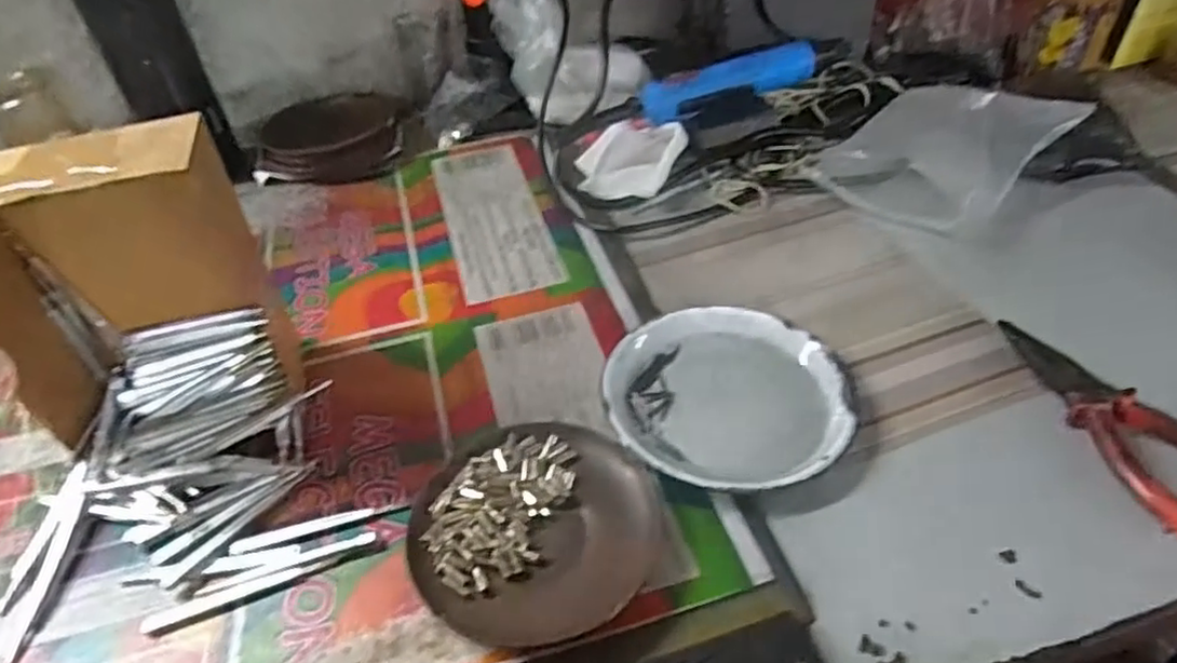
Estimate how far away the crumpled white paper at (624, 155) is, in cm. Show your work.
Edges: (575, 160), (676, 160)
Real size ≈ 8.2 cm
Size in pixels = 676 - 575 = 101 px
Focal length ≈ 710 px
Depth = focal length * real size / size in pixels = 710 * 8.2 / 101 = 57.6 cm
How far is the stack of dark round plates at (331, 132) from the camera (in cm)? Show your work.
Edges: (258, 138), (402, 138)
Real size ≈ 12.8 cm
Size in pixels = 402 - 258 = 144 px
Depth = focal length * real size / size in pixels = 710 * 12.8 / 144 = 63.1 cm
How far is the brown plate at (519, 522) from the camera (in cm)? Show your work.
Edges: (406, 536), (663, 536)
Real size ≈ 12.2 cm
Size in pixels = 663 - 406 = 257 px
Depth = focal length * real size / size in pixels = 710 * 12.2 / 257 = 33.7 cm
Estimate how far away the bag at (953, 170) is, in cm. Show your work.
Edges: (811, 178), (1094, 104)
Real size ≈ 22.2 cm
Size in pixels = sqrt((1094 - 811)^2 + (178 - 104)^2) = 293 px
Depth = focal length * real size / size in pixels = 710 * 22.2 / 293 = 53.8 cm
